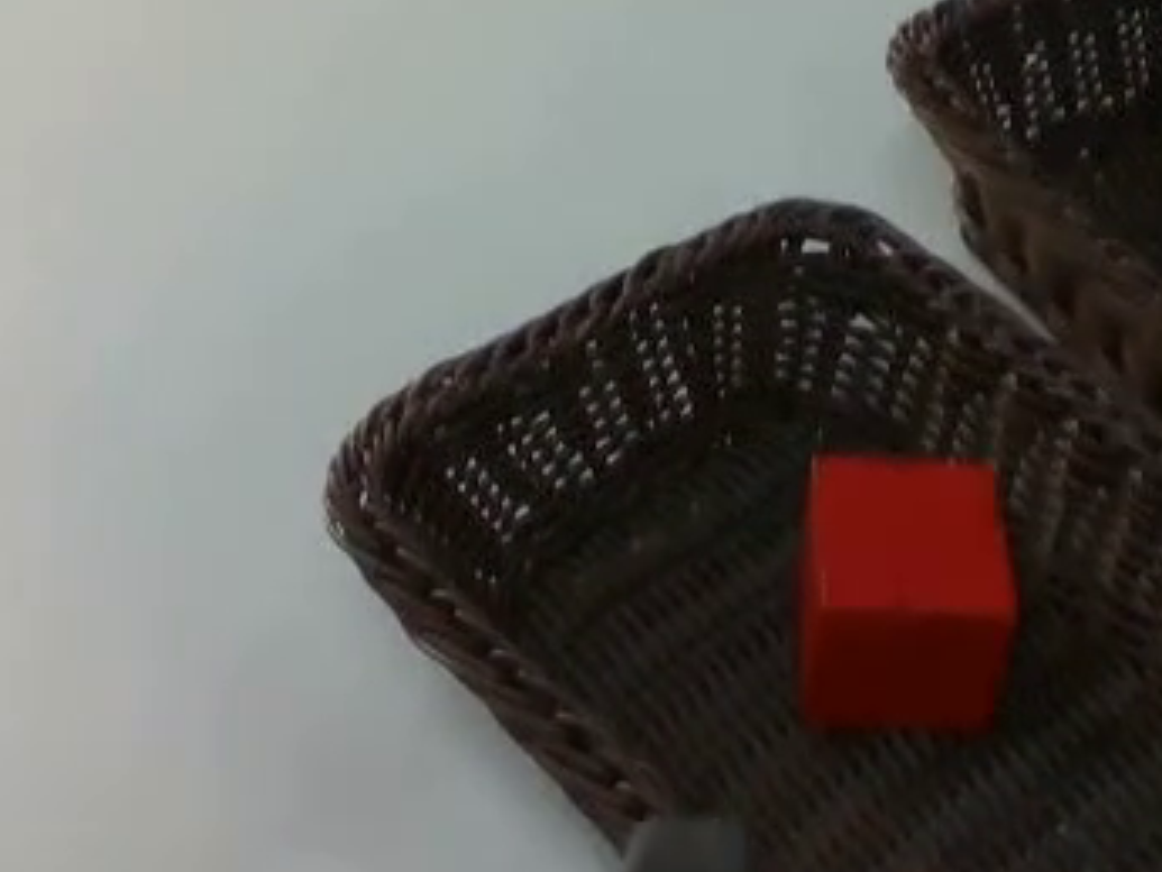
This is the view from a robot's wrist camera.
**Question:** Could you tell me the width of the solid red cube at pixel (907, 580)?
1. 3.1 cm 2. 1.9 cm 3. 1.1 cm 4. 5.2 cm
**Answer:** 4

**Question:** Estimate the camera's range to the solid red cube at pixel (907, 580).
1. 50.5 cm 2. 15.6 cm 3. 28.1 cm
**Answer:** 1

